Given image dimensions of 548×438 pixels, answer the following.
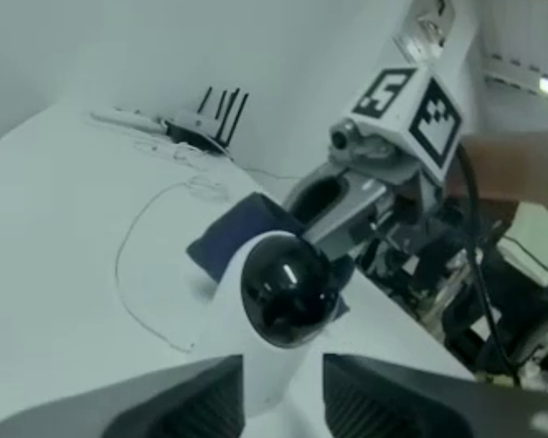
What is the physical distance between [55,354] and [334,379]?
0.543 ft

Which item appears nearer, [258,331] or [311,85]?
[258,331]

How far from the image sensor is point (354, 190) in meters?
0.175

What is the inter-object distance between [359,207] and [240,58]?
3.353 feet

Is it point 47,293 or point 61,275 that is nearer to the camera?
point 47,293

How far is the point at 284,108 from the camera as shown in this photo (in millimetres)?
1171

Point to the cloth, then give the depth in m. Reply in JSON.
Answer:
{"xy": [238, 230], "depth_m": 0.171}

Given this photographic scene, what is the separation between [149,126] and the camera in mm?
736

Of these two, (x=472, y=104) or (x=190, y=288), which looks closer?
(x=190, y=288)

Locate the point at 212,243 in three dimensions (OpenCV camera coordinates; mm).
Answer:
(-45, 18, 177)

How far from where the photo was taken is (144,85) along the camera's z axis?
78.9 centimetres

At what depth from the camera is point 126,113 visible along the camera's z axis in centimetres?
72.1

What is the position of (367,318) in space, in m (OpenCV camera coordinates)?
(0.123, 0.129, 0.299)

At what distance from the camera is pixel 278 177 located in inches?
52.41

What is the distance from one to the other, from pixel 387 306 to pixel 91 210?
429mm

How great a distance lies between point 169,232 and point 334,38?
4.199ft

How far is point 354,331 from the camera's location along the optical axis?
0.860 ft

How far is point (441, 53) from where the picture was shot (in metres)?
1.214
